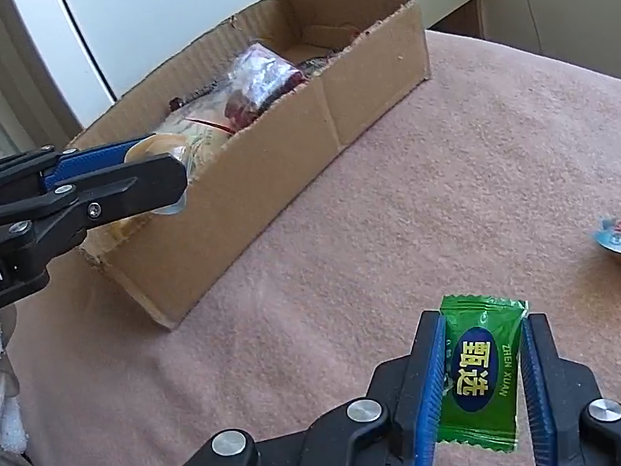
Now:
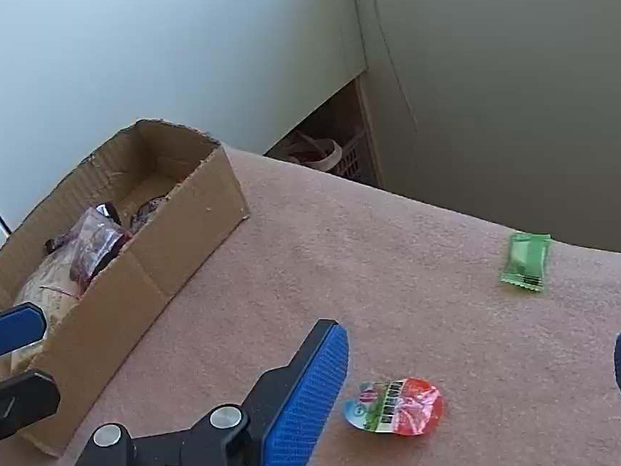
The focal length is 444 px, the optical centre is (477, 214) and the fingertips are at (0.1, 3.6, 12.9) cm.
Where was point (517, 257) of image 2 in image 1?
out of view
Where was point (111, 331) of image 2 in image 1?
[276, 172]
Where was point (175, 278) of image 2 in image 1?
[353, 125]
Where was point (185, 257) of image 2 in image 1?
[368, 104]
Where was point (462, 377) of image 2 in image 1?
out of view
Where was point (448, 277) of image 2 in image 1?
out of view
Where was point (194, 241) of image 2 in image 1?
[381, 88]
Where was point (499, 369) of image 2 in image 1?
out of view
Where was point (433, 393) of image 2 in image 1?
out of view
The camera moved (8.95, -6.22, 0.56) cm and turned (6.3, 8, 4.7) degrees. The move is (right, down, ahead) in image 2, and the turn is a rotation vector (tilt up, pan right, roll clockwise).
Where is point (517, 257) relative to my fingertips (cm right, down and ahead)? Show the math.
Same point in image 1: out of view, so can't triangulate
Depth by eye ≈ 26.2 cm
Right of the camera = (x - centre x) × depth / focal length = (517 - 477) × 26.2 / 444 = 2.4 cm
Down from the camera = (y - centre y) × depth / focal length = (257 - 214) × 26.2 / 444 = 2.5 cm
From the fingertips = (right, down, depth) - fingertips = (2.4, 2.5, 26.2) - (0.1, 3.6, 12.9) = (2.3, -1.1, 13.3) cm
If I closed now, would that point be between the fingertips? no
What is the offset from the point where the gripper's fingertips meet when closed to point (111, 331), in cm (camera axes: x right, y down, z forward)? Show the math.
Same point in image 1: (276, 172)
Lens distortion: too large to triangulate
Depth by eye ≈ 19.7 cm
Right of the camera ≈ -22.7 cm
Down from the camera ≈ 7.3 cm
From the fingertips = (right, down, depth) - fingertips = (-22.7, 7.3, 19.7) - (0.1, 3.6, 12.9) = (-22.8, 3.7, 6.8) cm
If I closed now, would that point be between the fingertips? no
